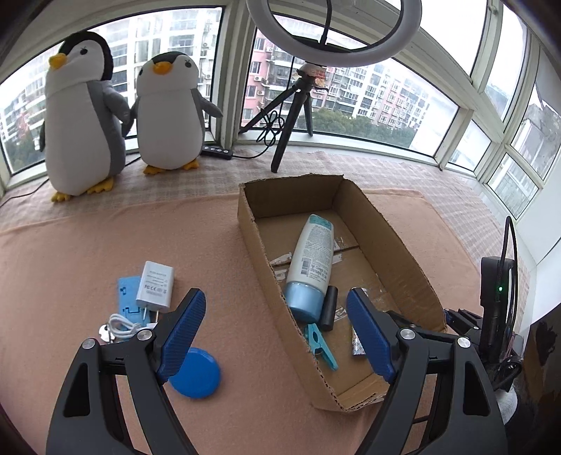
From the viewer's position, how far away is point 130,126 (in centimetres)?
26.8

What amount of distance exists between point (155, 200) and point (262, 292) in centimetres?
21.2

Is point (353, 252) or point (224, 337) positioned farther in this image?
point (353, 252)

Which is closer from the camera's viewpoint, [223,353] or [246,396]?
[246,396]

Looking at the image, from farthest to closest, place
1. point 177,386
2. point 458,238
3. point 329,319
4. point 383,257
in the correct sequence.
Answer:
1. point 458,238
2. point 383,257
3. point 329,319
4. point 177,386

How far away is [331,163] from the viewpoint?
46.1 centimetres

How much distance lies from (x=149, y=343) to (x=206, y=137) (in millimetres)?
432

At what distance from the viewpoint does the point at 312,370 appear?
13.2cm

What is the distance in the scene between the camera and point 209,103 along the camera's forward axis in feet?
0.984

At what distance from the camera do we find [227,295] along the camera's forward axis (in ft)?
0.709

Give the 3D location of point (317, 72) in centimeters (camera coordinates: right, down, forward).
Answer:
(6.9, -26.9, 28.4)

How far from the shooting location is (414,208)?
0.415m

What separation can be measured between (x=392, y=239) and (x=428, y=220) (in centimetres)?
25.3

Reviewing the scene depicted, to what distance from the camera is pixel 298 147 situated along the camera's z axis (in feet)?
1.573

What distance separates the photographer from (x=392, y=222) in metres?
0.358

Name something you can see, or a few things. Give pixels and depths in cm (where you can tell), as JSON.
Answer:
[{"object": "white lotion tube", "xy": [310, 259], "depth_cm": 22.7}, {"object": "round blue lid", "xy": [198, 376], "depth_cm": 14.6}, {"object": "white charger", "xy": [155, 285], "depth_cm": 18.0}, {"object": "teal clip", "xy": [321, 344], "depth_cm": 18.0}, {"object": "ring-light tripod", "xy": [290, 115]}, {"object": "open cardboard box", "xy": [245, 210], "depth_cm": 22.2}]

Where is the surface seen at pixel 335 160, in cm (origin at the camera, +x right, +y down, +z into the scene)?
(13.9, -17.0, 47.7)

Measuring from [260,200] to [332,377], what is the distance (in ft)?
0.728
